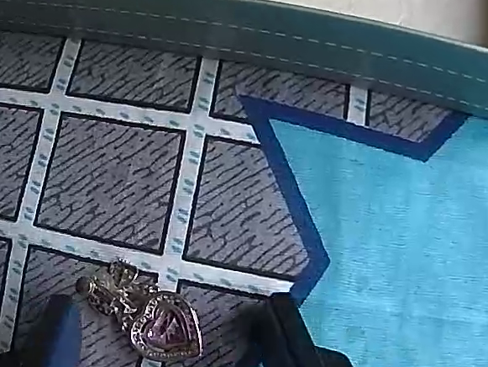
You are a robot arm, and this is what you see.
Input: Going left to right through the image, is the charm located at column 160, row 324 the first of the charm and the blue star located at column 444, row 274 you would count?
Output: Yes.
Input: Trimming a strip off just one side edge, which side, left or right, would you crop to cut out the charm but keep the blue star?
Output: Left.
